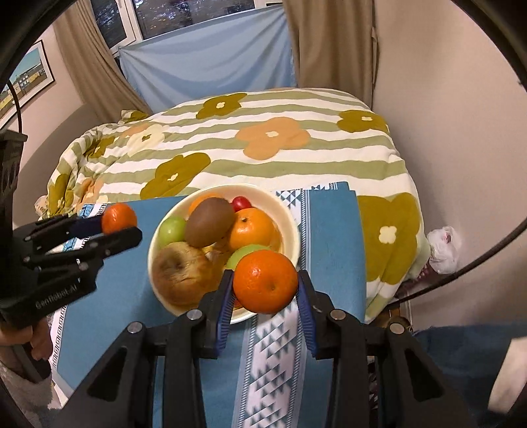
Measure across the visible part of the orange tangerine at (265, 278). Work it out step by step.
Physical size ≈ 3.7 cm
Endpoints: (263, 314), (268, 249)
Size in pixels = √((268 - 263)² + (314 - 249)²) = 65 px
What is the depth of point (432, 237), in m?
0.488
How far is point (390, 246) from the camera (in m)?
0.414
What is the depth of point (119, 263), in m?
0.282
